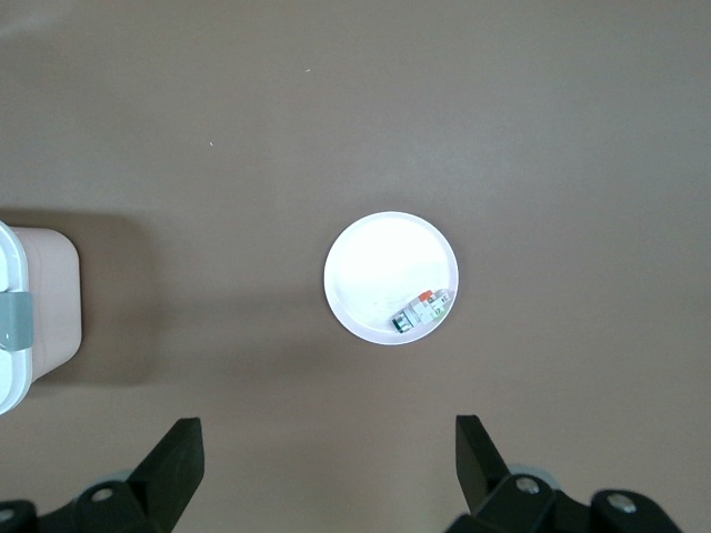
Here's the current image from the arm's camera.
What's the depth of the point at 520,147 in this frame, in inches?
23.1 inches
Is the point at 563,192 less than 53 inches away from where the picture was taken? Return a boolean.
true
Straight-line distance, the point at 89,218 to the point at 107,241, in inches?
1.6 inches
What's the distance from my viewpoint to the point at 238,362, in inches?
24.8 inches
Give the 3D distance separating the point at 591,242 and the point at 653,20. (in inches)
11.8 inches
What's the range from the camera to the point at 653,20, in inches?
22.2 inches
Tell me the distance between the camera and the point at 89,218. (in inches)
24.1 inches
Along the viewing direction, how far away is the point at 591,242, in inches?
23.5 inches
